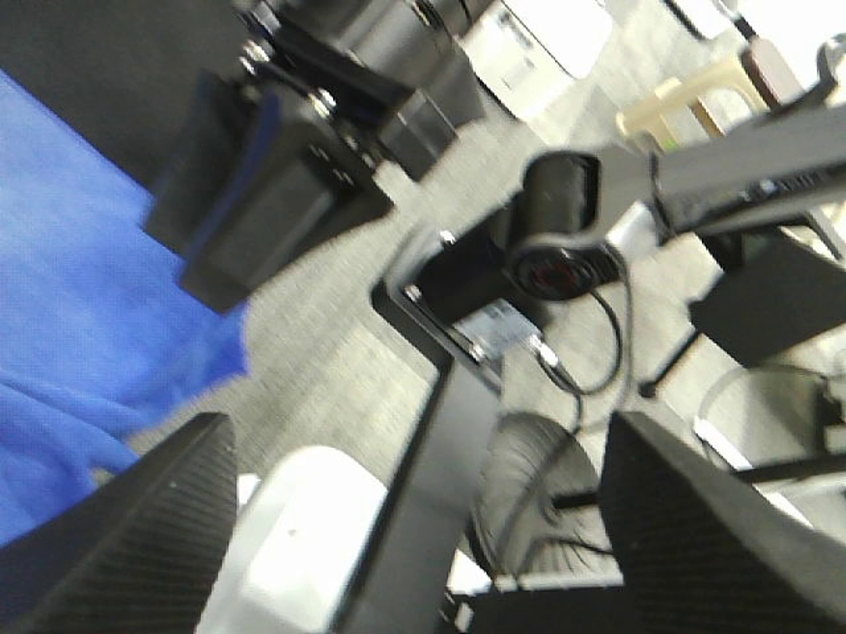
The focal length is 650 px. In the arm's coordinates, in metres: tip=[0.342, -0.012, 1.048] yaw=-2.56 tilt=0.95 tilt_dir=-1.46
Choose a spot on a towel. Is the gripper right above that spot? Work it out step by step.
Towel: at (66, 304)
Where the gripper would land: (91, 557)
Error right in the picture ≈ -0.043 m
Error up in the picture ≈ 0.143 m
Picture right, in the arm's axes = (cos(yaw), sin(yaw)) = (cos(-2.56), sin(-2.56)) = (-0.836, -0.549)
Picture up, in the arm's axes = (-sin(yaw), cos(yaw)) = (0.549, -0.836)
Move = error right × picture right + error up × picture up = -0.043 × (-0.836, -0.549) + 0.143 × (0.549, -0.836) = (0.114, -0.096) m
Target = tip + move = (0.342, -0.012) + (0.114, -0.096) = (0.456, -0.108) m
Distance to move = √(0.114² + (-0.096)²) = 0.149 m
Lined up (within 0.02 m)? 0.149 ≥ 0.02, so no
